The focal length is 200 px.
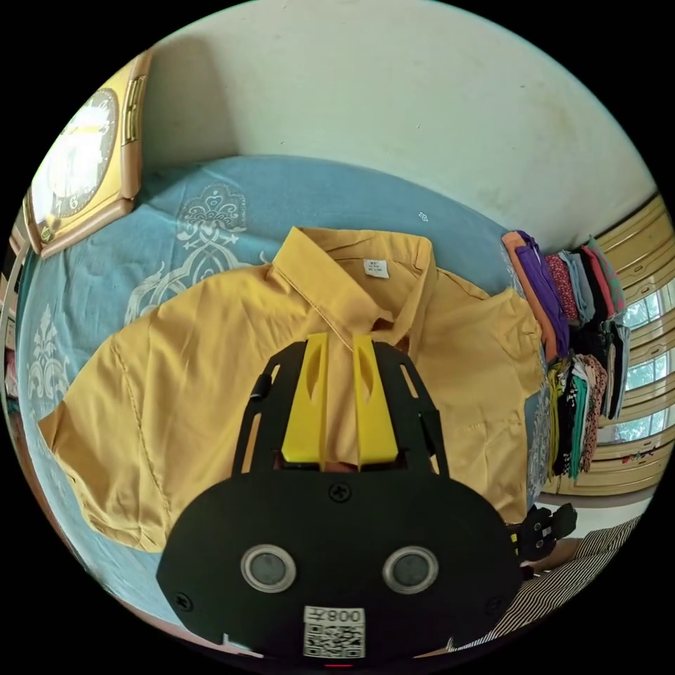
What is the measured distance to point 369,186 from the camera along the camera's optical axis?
31.4 centimetres

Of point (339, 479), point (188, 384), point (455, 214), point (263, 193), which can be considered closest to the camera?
point (339, 479)

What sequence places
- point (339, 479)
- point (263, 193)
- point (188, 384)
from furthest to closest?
point (263, 193)
point (188, 384)
point (339, 479)

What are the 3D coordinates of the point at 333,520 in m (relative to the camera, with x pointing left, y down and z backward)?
(0.002, 0.047, -0.040)

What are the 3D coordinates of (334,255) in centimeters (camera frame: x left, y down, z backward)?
(0.6, -11.3, -24.0)

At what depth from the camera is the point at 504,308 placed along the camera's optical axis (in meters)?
0.34

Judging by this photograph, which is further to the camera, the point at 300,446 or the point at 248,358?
the point at 248,358

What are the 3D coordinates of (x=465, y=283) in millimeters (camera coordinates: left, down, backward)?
(-237, -113, -316)

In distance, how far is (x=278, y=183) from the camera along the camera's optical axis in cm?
25.7

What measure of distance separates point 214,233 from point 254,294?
0.12m

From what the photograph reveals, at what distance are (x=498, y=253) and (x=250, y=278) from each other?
63.3cm

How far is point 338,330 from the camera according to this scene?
223 millimetres

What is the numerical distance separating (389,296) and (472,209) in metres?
0.53

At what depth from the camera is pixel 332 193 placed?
0.927 feet

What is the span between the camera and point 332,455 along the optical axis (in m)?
0.20

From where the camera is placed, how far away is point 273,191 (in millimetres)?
251

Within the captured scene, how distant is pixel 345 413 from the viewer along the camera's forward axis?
0.21 m

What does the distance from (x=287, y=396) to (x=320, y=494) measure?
4.4 centimetres

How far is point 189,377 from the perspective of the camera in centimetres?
17.2

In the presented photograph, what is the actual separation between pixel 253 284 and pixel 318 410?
0.18m

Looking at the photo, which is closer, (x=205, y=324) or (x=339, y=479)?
(x=339, y=479)

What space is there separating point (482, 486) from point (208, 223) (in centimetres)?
60.4

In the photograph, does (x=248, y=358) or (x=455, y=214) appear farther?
(x=455, y=214)
